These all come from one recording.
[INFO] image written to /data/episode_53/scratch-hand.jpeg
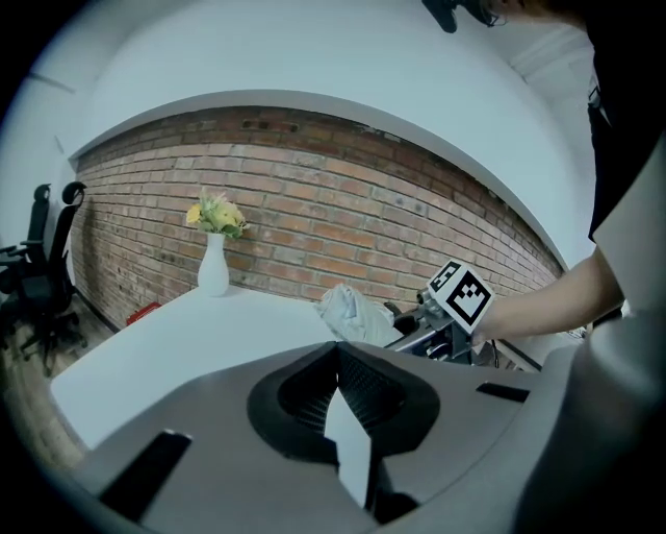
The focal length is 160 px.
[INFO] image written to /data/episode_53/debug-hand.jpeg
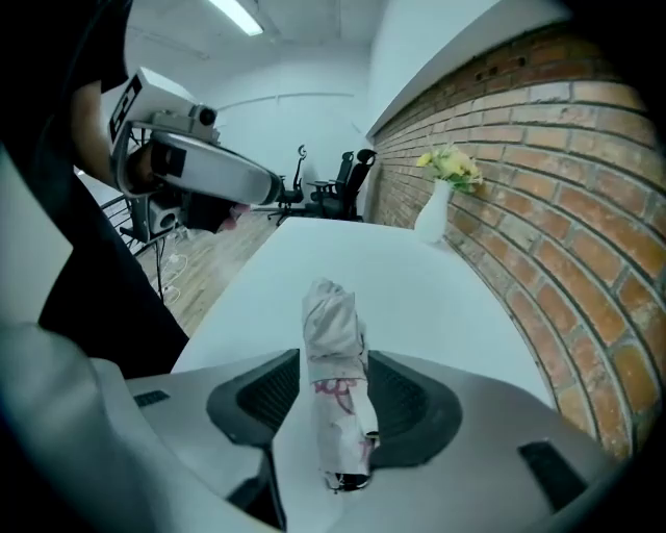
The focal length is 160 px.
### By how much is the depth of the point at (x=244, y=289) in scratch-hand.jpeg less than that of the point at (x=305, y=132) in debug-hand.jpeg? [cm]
138.0 cm

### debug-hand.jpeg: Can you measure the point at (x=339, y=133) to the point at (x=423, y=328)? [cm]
Around 273.6 cm

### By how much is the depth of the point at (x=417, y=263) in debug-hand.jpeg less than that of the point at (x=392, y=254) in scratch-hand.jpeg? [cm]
21.0 cm

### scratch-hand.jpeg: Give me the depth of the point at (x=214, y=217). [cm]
Around 37.6 cm

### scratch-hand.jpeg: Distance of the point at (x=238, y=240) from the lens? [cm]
Around 51.4 cm

